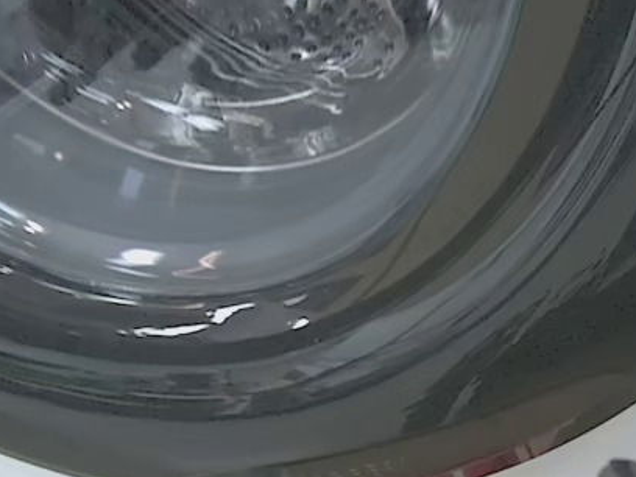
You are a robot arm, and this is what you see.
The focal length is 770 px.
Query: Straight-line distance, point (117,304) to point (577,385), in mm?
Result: 187mm
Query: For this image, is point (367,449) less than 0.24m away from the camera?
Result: no
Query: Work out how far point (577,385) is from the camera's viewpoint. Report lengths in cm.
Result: 24.5cm
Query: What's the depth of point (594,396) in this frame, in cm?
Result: 24.5cm
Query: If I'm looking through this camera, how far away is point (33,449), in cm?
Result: 35.5cm
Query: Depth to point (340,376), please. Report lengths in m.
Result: 0.286m
